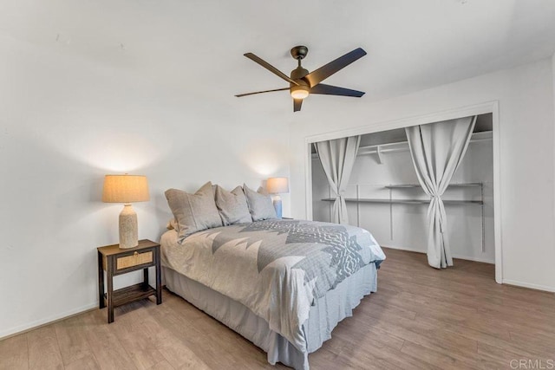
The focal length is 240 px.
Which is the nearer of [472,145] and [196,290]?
[196,290]

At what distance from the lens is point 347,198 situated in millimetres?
5180

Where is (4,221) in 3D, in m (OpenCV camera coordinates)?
(-2.35, 0.31, 2.09)

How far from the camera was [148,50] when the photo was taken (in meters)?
2.37

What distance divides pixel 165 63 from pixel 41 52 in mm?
1070

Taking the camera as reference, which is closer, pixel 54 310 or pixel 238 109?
pixel 54 310

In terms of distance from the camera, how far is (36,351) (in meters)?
1.88

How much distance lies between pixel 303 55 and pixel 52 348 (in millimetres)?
3287

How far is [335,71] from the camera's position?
2.13 m

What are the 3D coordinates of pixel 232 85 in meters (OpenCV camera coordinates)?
(-0.59, -1.31, 3.19)

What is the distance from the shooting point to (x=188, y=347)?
189cm

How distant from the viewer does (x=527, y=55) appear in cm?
258

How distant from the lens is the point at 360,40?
2.25 metres

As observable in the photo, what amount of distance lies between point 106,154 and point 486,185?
5212mm

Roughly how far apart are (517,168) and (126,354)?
435cm

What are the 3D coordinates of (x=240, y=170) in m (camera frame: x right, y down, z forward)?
(-0.63, -0.25, 4.13)

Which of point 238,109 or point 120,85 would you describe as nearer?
point 120,85

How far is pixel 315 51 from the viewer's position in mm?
2402

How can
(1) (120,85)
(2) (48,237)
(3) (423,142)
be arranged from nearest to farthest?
(2) (48,237) → (1) (120,85) → (3) (423,142)

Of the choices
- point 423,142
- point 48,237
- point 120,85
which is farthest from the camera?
point 423,142

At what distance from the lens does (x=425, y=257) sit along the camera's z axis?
4.01 m

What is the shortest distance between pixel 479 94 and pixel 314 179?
340cm

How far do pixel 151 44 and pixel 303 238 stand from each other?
2.31 metres
